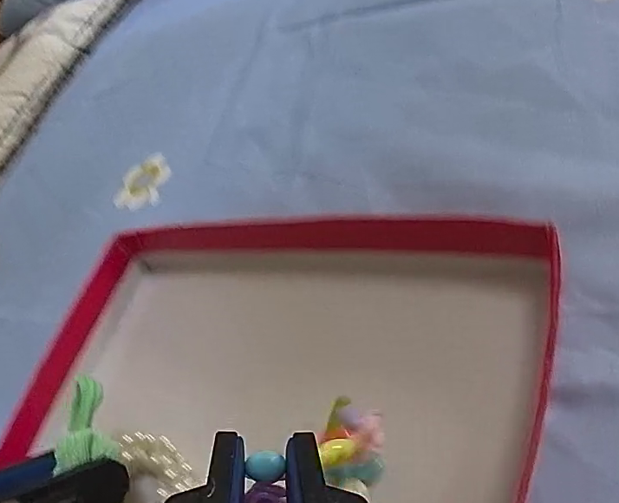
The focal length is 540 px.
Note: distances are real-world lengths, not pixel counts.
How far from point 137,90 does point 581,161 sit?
367 millimetres

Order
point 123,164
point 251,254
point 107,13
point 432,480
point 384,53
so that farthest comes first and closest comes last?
point 107,13 > point 123,164 > point 384,53 > point 251,254 > point 432,480

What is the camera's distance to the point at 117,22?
61.7cm

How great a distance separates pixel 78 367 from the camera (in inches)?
9.47

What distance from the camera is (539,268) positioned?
0.548 ft

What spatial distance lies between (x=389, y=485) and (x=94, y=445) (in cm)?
10.5

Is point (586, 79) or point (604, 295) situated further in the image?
point (586, 79)

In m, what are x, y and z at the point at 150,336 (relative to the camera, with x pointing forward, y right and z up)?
(0.242, -0.075, -0.039)

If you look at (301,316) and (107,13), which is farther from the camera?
(107,13)

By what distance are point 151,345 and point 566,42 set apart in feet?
0.825

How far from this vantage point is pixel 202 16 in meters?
0.469

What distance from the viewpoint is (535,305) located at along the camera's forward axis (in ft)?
0.544

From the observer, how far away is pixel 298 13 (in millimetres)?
374

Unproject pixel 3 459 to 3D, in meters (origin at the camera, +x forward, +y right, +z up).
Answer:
(0.201, -0.139, -0.093)

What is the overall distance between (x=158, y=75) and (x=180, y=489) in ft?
1.186

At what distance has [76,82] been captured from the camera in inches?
21.69

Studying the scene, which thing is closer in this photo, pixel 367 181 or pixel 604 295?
pixel 604 295

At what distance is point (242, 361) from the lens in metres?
0.208

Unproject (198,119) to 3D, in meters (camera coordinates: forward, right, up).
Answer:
(0.344, -0.072, 0.089)

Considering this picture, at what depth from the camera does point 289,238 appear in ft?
0.709

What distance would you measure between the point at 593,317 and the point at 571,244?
0.099 feet

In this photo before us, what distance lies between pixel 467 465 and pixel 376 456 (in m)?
0.029

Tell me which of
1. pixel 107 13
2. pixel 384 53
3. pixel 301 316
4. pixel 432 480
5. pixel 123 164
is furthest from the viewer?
pixel 107 13
